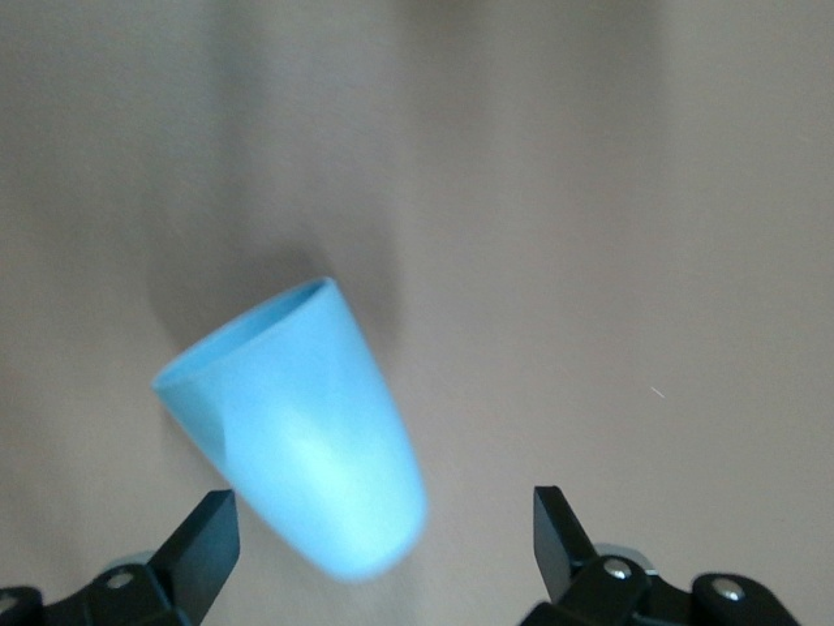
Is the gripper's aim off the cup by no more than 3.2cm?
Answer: No.
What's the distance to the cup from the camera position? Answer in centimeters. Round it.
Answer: 16
